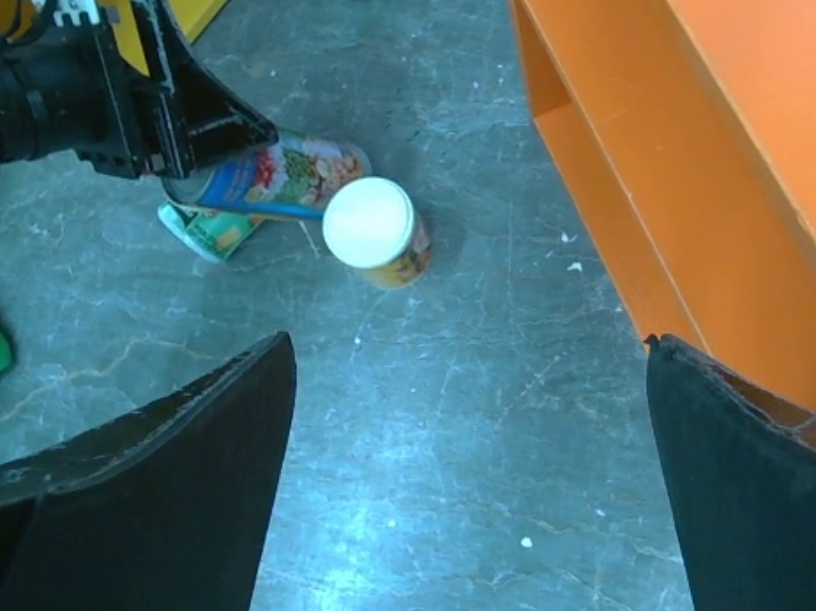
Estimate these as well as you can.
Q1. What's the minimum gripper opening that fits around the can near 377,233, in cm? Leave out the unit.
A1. 6.1

